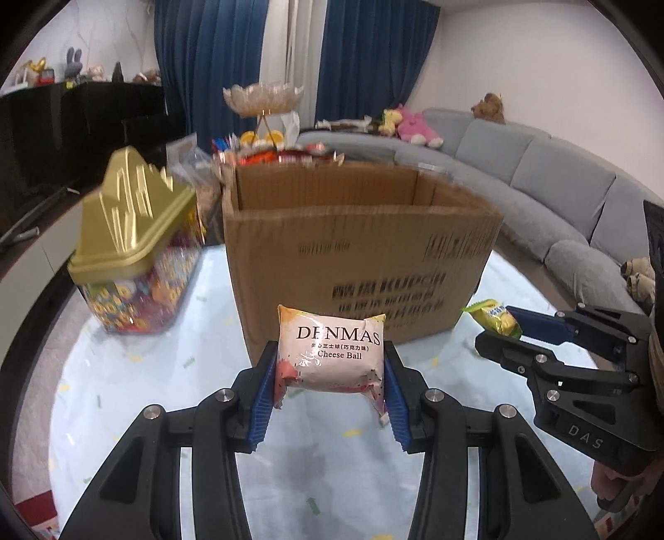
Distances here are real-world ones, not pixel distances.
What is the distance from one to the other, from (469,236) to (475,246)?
18 mm

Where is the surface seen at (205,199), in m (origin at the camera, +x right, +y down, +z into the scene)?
(-0.284, -0.189, 0.515)

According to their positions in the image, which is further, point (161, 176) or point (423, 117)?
point (423, 117)

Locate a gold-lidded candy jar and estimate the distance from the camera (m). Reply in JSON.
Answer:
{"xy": [133, 249], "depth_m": 0.187}

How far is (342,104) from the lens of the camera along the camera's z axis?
2.18m

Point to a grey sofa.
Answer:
(560, 199)

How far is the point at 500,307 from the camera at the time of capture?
147 mm

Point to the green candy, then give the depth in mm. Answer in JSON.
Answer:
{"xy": [493, 316], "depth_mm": 141}

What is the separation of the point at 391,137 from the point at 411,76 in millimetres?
958

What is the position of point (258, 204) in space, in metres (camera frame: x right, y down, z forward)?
(-0.077, -0.086, 0.264)

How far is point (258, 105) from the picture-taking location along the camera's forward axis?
1.418 ft

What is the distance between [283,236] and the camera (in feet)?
0.47

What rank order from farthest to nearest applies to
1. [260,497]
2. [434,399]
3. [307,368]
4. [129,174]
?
[129,174], [260,497], [307,368], [434,399]

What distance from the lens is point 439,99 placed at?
215.5 cm

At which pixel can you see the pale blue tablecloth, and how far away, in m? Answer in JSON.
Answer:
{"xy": [145, 374], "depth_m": 0.196}

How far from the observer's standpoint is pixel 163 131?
4.824 feet

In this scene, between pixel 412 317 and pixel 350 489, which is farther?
pixel 412 317

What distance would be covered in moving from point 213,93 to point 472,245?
8.569 ft

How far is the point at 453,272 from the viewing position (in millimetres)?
207

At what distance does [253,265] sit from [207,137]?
100.32 inches

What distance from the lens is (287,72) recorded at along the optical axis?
5.883ft

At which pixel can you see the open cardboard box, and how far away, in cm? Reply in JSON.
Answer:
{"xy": [356, 266], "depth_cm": 17.2}
